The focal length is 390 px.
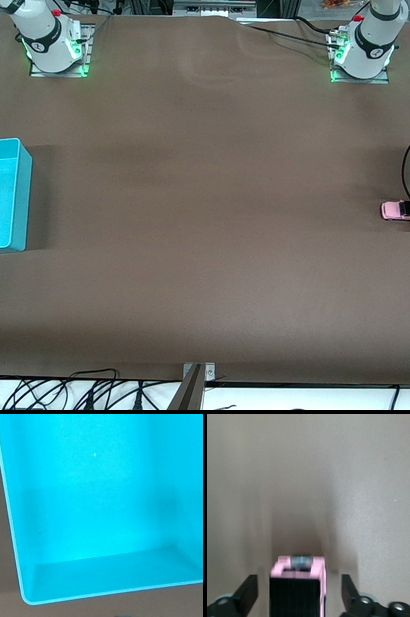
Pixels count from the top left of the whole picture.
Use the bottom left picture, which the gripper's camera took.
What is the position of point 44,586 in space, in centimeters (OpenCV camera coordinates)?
(-7.6, 9.3, 51.3)

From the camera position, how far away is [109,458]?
55.1 centimetres

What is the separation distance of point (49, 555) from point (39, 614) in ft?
0.31

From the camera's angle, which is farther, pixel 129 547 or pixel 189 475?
pixel 129 547

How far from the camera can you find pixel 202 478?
1.594ft

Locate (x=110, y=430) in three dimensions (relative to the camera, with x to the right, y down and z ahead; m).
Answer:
(0.012, -0.118, 0.541)

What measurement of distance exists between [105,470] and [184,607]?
0.798 feet

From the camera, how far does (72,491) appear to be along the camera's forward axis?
55.4cm

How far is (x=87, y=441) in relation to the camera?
1.768 ft

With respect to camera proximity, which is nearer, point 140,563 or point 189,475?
point 189,475

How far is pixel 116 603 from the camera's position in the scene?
23.90 inches

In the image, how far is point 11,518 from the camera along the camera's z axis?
444 millimetres

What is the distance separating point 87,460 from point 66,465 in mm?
30

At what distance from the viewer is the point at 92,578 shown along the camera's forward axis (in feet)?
1.73

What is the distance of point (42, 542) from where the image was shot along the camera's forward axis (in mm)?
566

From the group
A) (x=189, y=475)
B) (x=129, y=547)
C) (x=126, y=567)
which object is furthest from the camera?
(x=129, y=547)

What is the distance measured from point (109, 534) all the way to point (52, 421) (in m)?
0.18
